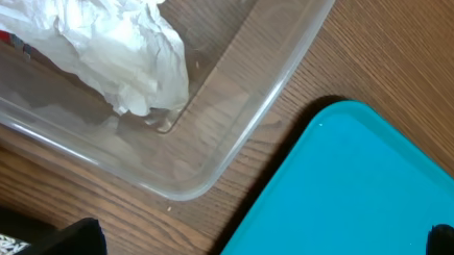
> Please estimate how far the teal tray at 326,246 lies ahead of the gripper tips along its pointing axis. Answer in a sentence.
The along-axis distance from the fingertips to the teal tray at 326,246 works out to 183 millimetres.
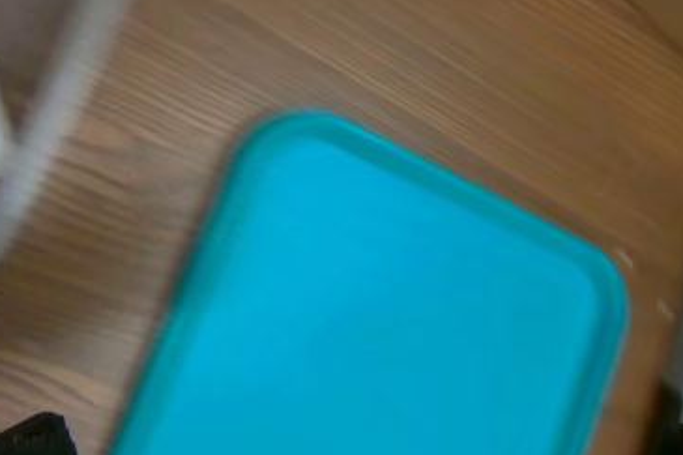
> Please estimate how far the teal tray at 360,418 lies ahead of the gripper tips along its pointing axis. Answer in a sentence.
The along-axis distance from the fingertips to the teal tray at 360,418 works out to 214 millimetres.
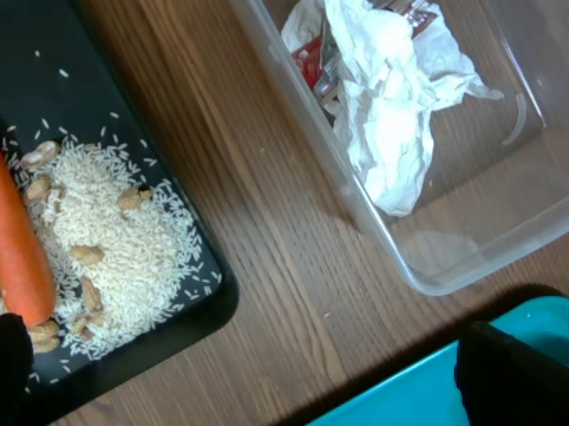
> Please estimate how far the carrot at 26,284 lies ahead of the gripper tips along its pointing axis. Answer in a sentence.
The along-axis distance from the fingertips to the carrot at 26,284 works out to 153 millimetres.
